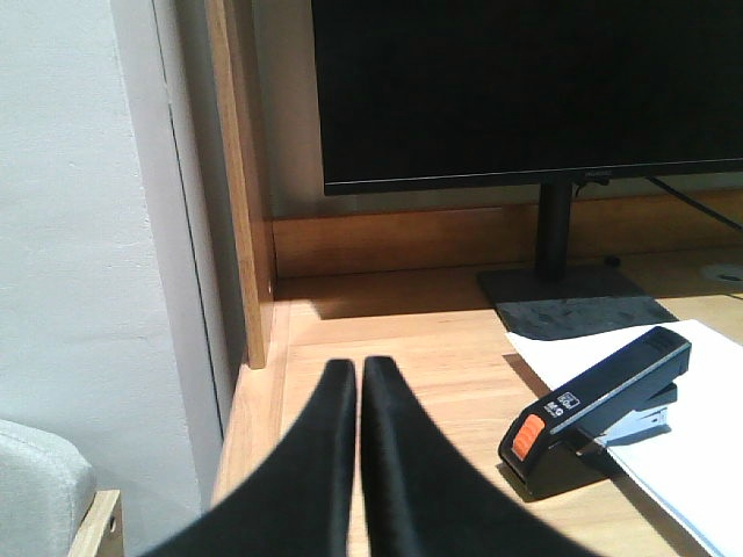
What gripper opening do I need for the stapler at column 615, row 403? 5 centimeters
Compute the depth of the stapler at column 615, row 403 in camera coordinates. 37 centimeters
